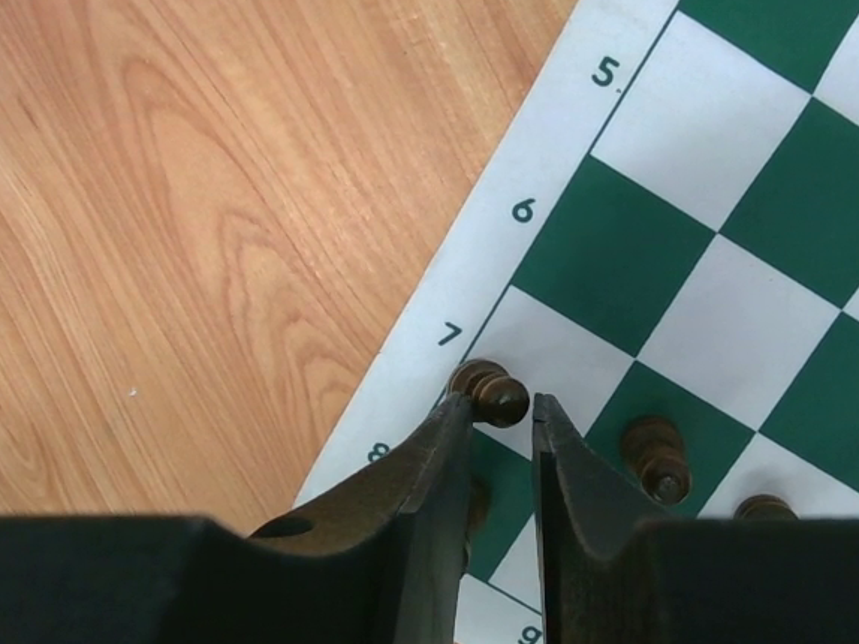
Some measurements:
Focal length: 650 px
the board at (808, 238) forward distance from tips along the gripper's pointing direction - 3.6 cm.
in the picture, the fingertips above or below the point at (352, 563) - Above.
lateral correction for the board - Right.
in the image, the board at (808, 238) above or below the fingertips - Above.
